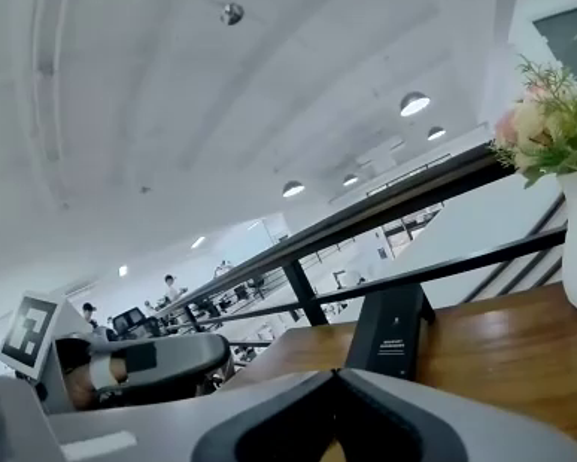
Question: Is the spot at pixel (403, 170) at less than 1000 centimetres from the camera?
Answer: yes

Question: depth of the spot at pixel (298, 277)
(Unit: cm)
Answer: about 89.0 centimetres

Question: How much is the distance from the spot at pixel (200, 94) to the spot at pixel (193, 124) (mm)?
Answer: about 628 millimetres

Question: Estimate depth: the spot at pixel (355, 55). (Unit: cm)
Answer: about 342.3 centimetres

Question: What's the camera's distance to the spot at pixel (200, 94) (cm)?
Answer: about 361.6 centimetres

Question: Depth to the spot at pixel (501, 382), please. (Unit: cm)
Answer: about 17.4 centimetres

